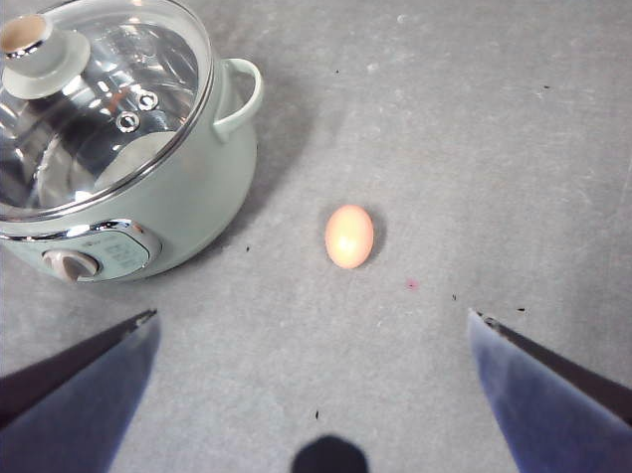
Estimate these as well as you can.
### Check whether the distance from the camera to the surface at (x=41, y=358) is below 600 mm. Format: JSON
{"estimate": true}

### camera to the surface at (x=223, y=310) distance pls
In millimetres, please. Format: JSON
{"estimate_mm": 410}

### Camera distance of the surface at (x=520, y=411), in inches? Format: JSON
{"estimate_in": 4.2}

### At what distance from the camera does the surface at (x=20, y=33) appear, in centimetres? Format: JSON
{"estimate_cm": 32.5}

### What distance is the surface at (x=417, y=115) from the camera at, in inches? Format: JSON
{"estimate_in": 18.5}

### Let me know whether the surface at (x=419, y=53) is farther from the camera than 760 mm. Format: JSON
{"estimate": false}

